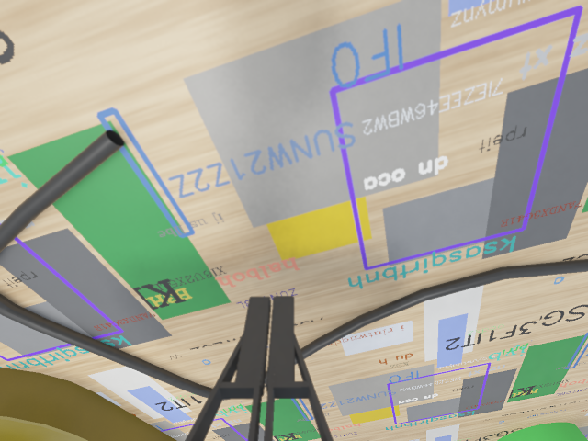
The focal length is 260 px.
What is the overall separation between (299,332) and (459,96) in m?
0.140

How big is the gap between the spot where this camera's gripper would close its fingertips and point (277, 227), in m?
0.031

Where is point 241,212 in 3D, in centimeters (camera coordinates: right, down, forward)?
(-2.2, -0.3, 10.9)

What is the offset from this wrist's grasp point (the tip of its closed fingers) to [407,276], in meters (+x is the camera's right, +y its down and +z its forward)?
(0.068, -0.005, 0.028)

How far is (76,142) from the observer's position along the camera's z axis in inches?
3.54

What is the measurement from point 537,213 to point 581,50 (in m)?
0.066

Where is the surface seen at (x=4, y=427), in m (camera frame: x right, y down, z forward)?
(-0.214, 0.153, 0.195)

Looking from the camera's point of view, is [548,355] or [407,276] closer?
[407,276]

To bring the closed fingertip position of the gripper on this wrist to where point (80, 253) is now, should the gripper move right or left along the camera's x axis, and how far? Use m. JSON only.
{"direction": "left", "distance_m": 0.085}

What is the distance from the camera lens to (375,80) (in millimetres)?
85

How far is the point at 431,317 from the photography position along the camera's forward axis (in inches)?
6.25

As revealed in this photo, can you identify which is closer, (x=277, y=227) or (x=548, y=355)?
(x=277, y=227)

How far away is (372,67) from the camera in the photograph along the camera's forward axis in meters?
0.083

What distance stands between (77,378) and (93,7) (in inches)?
8.11

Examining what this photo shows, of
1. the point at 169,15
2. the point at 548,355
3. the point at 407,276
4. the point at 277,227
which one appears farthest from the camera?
the point at 548,355

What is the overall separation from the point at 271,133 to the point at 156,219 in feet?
0.195

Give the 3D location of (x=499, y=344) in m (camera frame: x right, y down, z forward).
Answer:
(0.141, 0.085, 0.181)

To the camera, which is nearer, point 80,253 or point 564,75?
point 564,75

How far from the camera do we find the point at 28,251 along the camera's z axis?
0.371 ft

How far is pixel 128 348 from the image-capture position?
6.15 inches

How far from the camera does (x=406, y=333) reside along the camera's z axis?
6.55 inches

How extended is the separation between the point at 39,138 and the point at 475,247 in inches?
7.24

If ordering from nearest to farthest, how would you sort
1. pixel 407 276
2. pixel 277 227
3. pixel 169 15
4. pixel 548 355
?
pixel 169 15, pixel 277 227, pixel 407 276, pixel 548 355

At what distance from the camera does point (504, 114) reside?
3.71 inches

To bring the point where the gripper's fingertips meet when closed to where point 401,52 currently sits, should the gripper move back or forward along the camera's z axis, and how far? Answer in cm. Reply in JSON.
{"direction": "back", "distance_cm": 2.8}

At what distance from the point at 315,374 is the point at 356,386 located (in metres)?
0.040

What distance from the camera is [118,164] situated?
95 mm
